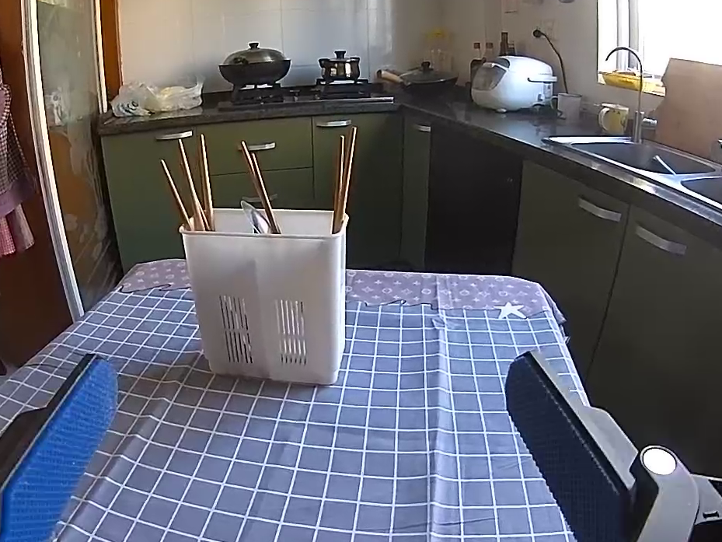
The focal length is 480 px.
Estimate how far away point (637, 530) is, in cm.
4.8
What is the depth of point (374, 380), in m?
0.450
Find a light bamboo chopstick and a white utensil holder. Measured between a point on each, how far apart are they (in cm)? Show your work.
Light bamboo chopstick: pixel (198, 212), depth ≈ 45.0 cm
White utensil holder: pixel (267, 293), depth ≈ 41.5 cm
Offset across the image ≈ 10.0 cm
Depth offset = 45.0 − 41.5 = 3.5 cm
Total distance = √(offset across the image² + depth offset²) = √(10.0² + 3.5²) = 10.6 cm
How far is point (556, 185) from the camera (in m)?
1.021
